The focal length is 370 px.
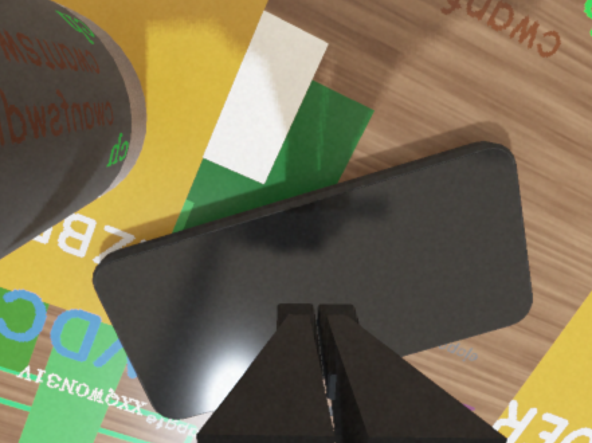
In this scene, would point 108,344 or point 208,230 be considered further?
point 108,344

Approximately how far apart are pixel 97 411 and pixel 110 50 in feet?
0.469

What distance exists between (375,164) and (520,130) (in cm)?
5.3

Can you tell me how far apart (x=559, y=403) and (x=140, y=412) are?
0.184m

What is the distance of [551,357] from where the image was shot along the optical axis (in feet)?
0.548

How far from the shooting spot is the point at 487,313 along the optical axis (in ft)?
0.481

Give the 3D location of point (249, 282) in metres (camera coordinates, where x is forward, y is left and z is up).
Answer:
(0.133, 0.017, -0.022)

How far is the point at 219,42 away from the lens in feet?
0.371

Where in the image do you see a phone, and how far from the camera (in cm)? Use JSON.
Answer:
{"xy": [329, 243], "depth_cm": 13.1}

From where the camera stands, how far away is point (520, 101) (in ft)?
0.421

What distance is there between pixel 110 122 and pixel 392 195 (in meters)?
0.090

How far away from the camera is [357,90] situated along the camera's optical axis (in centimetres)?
12.2

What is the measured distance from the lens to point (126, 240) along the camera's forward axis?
0.133 m

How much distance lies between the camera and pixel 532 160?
0.136 m

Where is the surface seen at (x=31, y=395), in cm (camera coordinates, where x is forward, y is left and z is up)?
(15.1, 10.8, -7.0)

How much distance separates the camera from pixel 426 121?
0.419 feet
